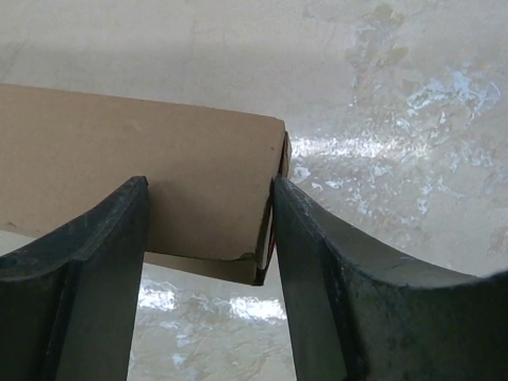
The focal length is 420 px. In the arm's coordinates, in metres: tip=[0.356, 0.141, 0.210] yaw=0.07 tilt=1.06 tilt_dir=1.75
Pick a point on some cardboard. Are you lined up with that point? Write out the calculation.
Cardboard: pixel (17, 159)
Spot straight below the gripper: (211, 186)
Gap right in the picture ≈ -0.080 m
Gap up in the picture ≈ 0.012 m
Picture right, in the arm's axes = (cos(yaw), sin(yaw)) = (cos(0.07), sin(0.07)) = (0.998, 0.070)
Picture up, in the arm's axes = (-sin(yaw), cos(yaw)) = (-0.070, 0.998)
Move = gap right × picture right + gap up × picture up = -0.080 × (0.998, 0.070) + 0.012 × (-0.070, 0.998) = (-0.081, 0.006) m
New position = tip + move = (0.356, 0.141) + (-0.081, 0.006) = (0.275, 0.147) m
Length of the move = √((-0.081)² + 0.006²) = 0.081 m
Lined up (within 0.02 m)? 0.081 ≥ 0.02, so no
